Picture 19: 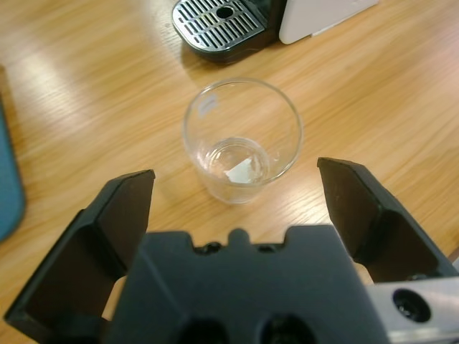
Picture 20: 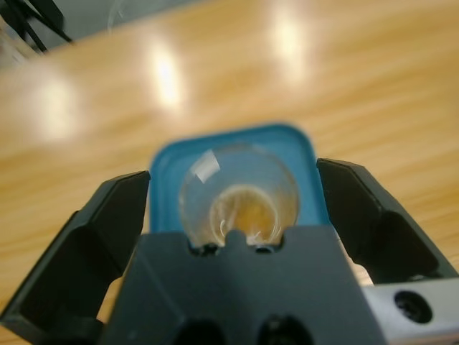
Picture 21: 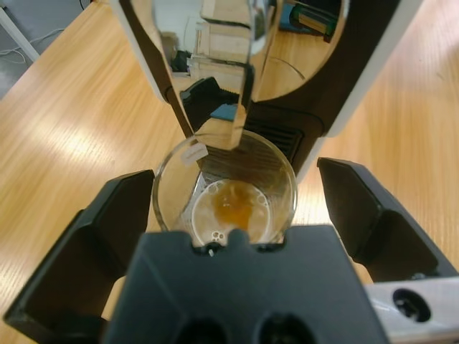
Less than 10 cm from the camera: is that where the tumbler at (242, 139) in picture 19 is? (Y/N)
N
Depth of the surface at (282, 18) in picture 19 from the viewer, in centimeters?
Its depth is about 21.2 cm.
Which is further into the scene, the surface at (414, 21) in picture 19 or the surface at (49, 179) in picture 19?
The surface at (414, 21) in picture 19 is farther.
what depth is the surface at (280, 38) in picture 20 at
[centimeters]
The surface at (280, 38) in picture 20 sits about 26.5 cm away.
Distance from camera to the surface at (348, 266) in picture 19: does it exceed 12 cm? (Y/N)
N
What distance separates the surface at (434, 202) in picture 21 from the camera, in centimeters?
It's 21.0 cm away.
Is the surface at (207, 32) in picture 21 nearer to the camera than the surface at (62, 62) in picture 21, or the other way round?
Going with the surface at (207, 32) in picture 21.
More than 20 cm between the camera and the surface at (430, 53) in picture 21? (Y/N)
Y
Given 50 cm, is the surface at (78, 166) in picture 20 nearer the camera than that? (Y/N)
Y
